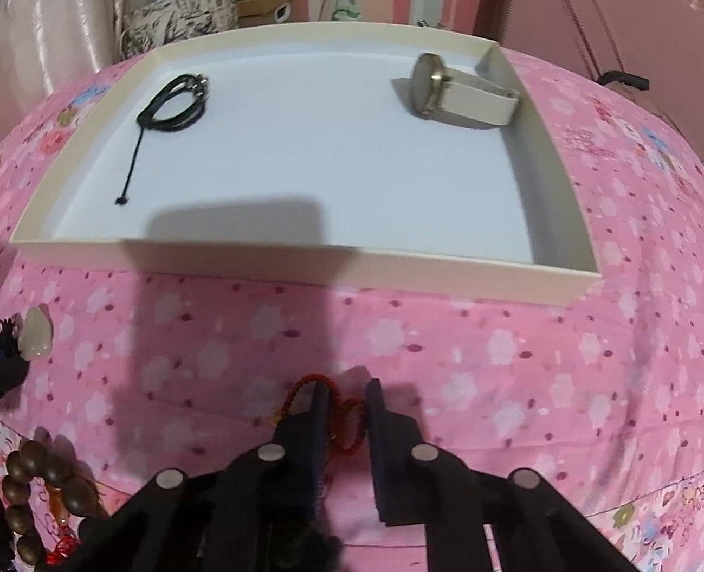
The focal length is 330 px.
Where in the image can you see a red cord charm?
(348, 423)

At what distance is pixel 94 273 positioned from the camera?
6.11 inches

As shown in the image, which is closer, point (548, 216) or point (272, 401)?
point (272, 401)

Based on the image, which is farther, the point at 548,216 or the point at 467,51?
the point at 467,51

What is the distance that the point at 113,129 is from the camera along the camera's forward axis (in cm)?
21.3

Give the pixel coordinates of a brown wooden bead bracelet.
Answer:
[36, 483]

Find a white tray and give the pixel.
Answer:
[291, 263]

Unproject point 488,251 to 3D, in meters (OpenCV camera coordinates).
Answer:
(0.069, -0.018, 0.159)

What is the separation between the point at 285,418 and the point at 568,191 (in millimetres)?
165

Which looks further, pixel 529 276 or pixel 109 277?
pixel 109 277

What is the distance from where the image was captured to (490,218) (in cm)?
16.7

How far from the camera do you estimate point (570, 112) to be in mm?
216

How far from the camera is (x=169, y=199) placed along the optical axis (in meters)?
0.175

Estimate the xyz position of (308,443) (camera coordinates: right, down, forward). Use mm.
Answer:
(-12, 42, 83)

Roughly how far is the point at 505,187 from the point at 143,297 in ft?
0.691

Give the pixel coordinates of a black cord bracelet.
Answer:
[177, 103]

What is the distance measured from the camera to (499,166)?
0.186 meters

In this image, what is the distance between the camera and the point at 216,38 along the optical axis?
0.765 feet

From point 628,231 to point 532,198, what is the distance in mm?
79

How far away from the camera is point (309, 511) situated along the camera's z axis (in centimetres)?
6.2

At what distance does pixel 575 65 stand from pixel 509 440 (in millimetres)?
983

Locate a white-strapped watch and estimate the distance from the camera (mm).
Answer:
(453,92), 174 mm
